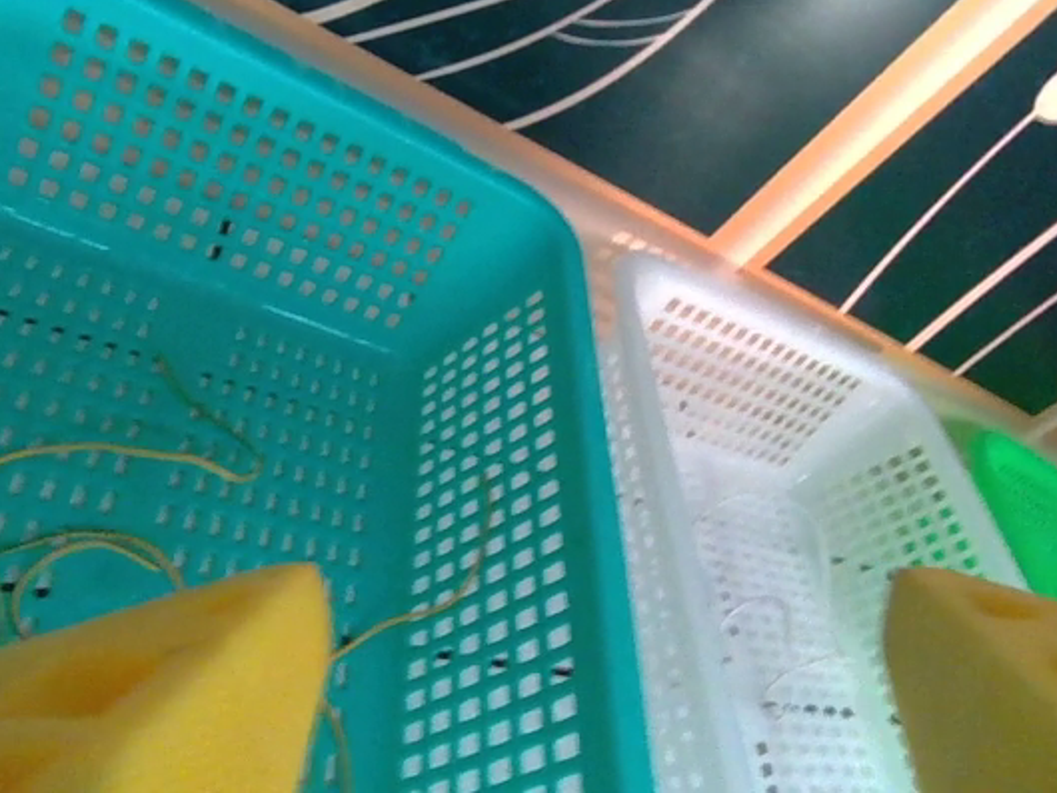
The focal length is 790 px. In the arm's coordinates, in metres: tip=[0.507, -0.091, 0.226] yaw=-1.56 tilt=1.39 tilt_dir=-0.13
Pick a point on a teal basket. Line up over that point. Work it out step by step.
Teal basket: pixel (176, 194)
Where the gripper would land: below the image
Offset right in the image ≈ -0.090 m
Offset up in the image ≈ 0.230 m
Image right, in the arm's axes = (cos(yaw), sin(yaw)) = (cos(-1.56), sin(-1.56)) = (0.011, -1.000)
Image up, in the arm's axes = (-sin(yaw), cos(yaw)) = (1.000, 0.011)
Move = offset right × image right + offset up × image up = -0.090 × (0.011, -1.000) + 0.230 × (1.000, 0.011) = (0.229, 0.093) m
Goal = tip + move = (0.507, -0.091) + (0.229, 0.093) = (0.736, 0.002) m
Distance to move = √(0.229² + 0.093²) = 0.247 m
Lined up to begin with (within 0.02 m)? 0.247 ≥ 0.02, so no
